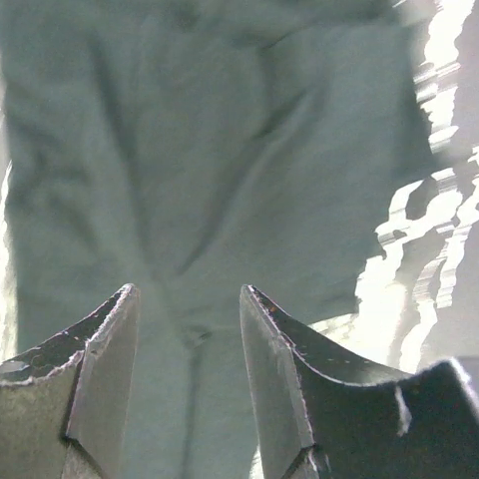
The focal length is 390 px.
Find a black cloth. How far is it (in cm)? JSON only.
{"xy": [207, 147], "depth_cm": 27.6}
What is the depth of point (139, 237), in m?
0.288
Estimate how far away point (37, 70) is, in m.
0.282
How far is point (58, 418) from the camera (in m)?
0.064
